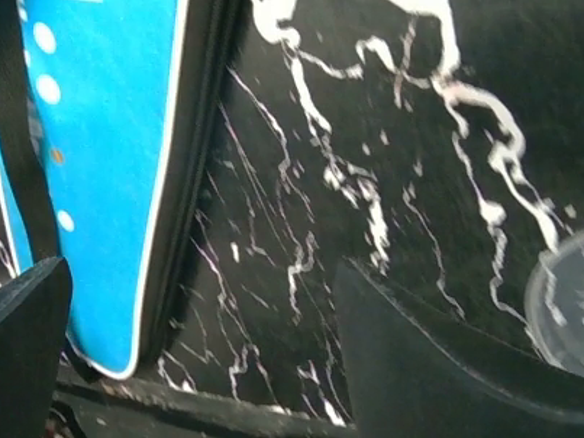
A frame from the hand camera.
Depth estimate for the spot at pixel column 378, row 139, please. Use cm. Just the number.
20.7
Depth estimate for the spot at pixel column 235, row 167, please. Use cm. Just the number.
24.7
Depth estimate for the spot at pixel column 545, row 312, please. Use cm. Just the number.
20.6
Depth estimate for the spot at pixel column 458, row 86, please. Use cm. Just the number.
18.3
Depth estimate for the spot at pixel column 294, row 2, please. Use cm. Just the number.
19.7
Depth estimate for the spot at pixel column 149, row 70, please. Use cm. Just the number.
22.9
